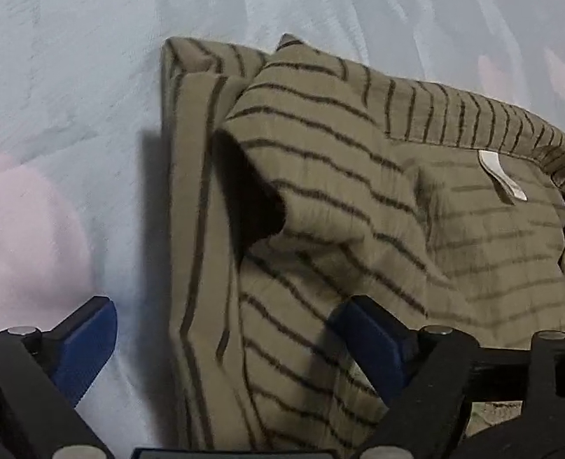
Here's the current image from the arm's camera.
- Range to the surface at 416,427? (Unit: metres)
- approximately 0.071 m
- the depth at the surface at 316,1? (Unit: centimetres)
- approximately 24.1 cm
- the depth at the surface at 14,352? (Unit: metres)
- approximately 0.086 m
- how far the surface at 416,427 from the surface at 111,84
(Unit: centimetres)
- approximately 13.9 cm
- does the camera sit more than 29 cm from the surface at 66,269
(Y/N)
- N
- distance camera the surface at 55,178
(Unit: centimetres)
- approximately 14.2 cm
